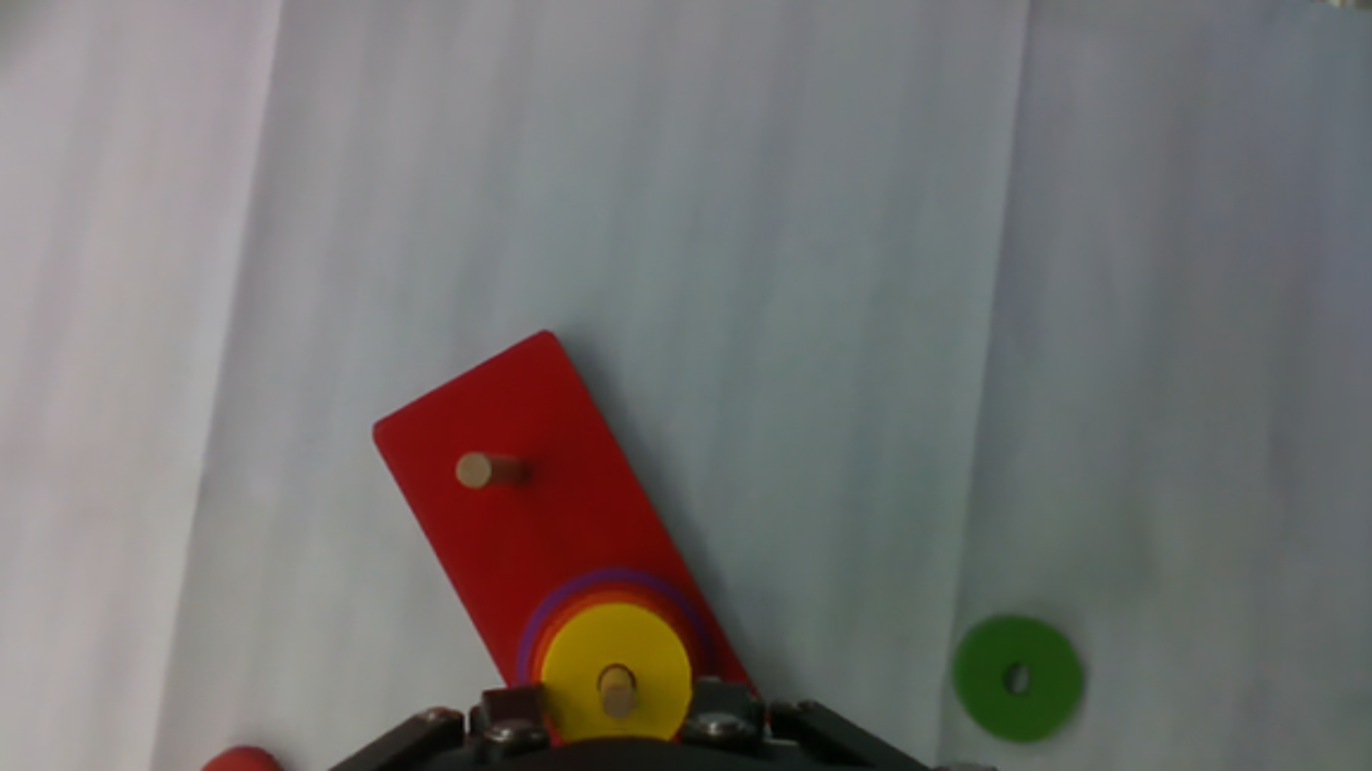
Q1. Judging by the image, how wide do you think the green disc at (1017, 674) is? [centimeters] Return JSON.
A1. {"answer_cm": 3.5}

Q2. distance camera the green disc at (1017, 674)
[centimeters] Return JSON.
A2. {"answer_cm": 30.2}

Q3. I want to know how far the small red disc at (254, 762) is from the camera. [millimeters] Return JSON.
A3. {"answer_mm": 298}

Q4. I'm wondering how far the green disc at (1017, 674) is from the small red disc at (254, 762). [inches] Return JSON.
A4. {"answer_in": 8.4}

